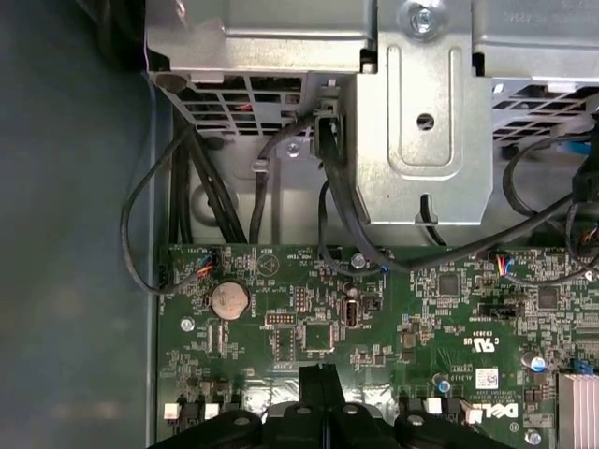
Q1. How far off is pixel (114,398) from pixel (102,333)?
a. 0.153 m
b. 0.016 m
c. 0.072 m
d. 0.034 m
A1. d. 0.034 m

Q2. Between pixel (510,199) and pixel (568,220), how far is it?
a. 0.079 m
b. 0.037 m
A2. b. 0.037 m

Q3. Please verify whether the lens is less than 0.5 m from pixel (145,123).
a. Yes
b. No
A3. a. Yes

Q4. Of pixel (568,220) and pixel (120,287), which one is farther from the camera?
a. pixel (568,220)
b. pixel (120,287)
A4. a. pixel (568,220)

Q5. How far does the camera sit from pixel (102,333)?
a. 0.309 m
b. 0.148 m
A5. b. 0.148 m

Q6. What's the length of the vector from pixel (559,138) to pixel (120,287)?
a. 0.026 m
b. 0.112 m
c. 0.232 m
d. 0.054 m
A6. c. 0.232 m

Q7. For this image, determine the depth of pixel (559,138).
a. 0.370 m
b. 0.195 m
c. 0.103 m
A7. b. 0.195 m

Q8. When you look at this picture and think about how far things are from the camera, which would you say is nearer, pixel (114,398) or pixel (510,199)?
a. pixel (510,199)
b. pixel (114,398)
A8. b. pixel (114,398)

